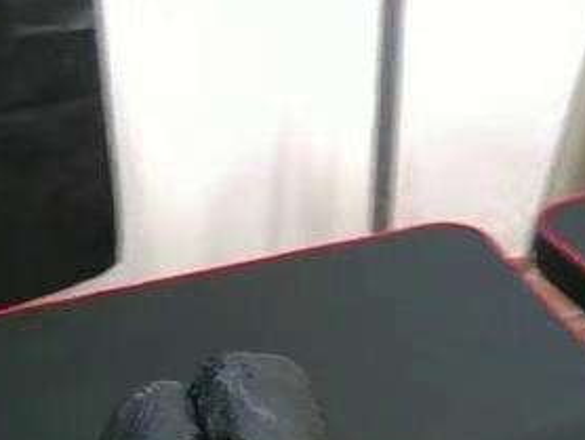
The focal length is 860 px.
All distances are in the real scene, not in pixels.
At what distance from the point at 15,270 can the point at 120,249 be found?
0.109 m

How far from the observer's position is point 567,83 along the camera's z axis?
1.192 m

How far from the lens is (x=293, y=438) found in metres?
0.078

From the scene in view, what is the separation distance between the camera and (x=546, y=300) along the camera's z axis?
0.653 meters

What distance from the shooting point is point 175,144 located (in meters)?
0.868

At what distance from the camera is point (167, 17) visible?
79.3cm

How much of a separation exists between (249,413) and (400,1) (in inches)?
30.34

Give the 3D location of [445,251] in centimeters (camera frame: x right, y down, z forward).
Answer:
(11.5, 2.5, 68.8)

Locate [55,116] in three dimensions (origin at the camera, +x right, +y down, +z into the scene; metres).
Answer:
(-0.199, -0.088, 0.705)

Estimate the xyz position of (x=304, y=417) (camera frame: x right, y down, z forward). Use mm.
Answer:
(1, 19, 84)

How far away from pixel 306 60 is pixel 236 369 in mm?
844

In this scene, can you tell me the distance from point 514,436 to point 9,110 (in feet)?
1.463

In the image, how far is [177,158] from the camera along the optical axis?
87.9 centimetres

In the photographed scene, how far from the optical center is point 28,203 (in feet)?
2.385

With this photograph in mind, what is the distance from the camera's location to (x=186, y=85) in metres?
0.842

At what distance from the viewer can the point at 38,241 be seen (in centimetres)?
75.1
